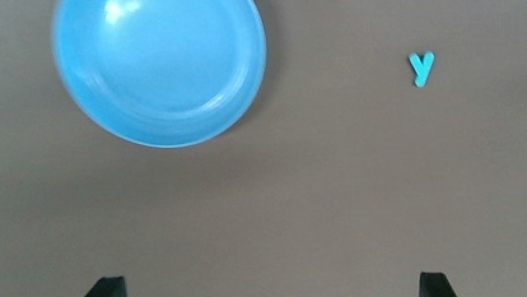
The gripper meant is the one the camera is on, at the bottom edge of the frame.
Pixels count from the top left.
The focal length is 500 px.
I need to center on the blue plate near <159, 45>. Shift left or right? left
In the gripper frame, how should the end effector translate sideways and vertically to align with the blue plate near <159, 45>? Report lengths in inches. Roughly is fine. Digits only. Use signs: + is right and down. (-5, -3)
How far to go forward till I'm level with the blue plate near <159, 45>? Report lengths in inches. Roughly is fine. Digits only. 13
